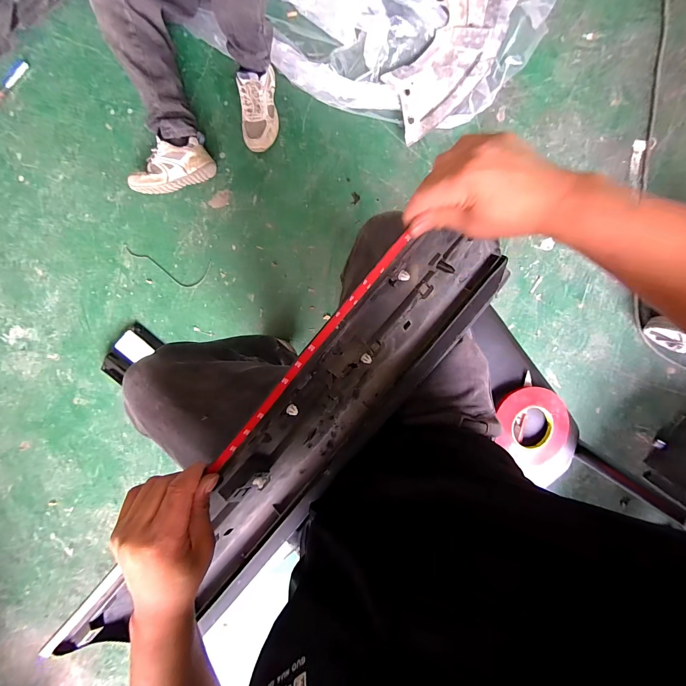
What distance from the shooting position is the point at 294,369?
0.35 metres

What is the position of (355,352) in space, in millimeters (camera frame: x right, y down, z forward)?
(15, 11, 396)

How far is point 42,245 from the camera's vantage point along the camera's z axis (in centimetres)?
113.4

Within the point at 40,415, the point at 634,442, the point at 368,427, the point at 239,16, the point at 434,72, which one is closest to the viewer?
the point at 368,427

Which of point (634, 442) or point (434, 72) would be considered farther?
point (634, 442)

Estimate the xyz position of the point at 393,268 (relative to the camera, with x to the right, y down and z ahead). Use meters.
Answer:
(0.059, -0.086, 0.373)

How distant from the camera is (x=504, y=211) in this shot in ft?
0.95

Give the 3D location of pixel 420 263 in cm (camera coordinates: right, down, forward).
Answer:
(9.8, -10.1, 41.2)

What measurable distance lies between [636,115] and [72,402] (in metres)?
2.05

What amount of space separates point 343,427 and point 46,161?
1409mm

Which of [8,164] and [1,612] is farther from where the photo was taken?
[1,612]

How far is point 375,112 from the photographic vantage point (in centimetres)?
97.4

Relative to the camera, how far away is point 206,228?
3.546 ft

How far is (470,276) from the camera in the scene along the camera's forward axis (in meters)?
0.48

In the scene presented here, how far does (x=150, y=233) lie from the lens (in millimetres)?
1110

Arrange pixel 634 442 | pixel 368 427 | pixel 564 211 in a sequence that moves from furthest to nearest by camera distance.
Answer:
pixel 634 442 → pixel 368 427 → pixel 564 211

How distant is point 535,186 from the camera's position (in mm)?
273

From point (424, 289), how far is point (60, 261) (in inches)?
52.10

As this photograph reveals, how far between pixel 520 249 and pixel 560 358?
1.202 ft

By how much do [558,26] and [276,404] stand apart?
1341 mm

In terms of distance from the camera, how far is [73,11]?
1.03m

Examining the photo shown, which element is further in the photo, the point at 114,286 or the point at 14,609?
the point at 14,609

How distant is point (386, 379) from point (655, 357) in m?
1.06
